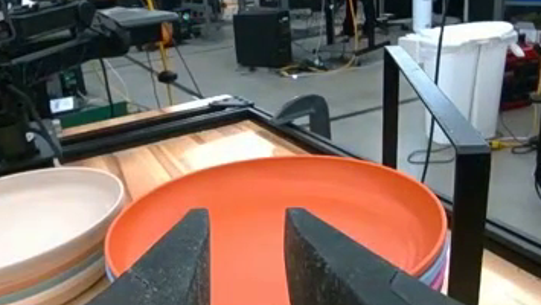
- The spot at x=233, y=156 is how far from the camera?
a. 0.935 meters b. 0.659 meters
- b. 0.659 meters
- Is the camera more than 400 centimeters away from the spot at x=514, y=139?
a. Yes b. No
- b. No
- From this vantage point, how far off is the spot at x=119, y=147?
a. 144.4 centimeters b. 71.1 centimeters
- b. 71.1 centimeters
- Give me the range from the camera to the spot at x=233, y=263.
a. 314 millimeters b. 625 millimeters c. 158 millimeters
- a. 314 millimeters
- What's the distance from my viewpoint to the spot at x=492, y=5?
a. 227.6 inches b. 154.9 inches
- b. 154.9 inches
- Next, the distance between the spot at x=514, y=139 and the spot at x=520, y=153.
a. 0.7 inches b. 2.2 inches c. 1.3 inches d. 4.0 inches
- d. 4.0 inches
